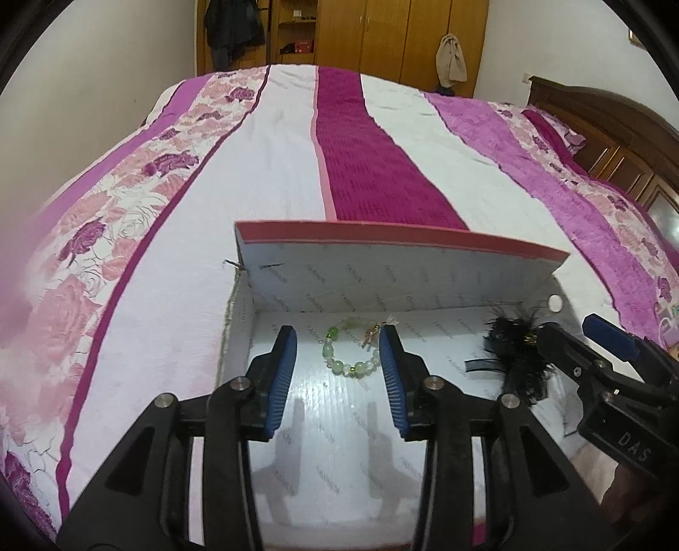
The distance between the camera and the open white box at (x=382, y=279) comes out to 18.3 centimetres.
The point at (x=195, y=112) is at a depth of 64.4 centimetres.
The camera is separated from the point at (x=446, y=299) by 20.7 centimetres.
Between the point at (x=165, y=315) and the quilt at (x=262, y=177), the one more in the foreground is the point at (x=165, y=315).
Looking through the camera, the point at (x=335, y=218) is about 29.3 centimetres away.
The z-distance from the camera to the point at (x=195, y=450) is 11.5 centimetres.
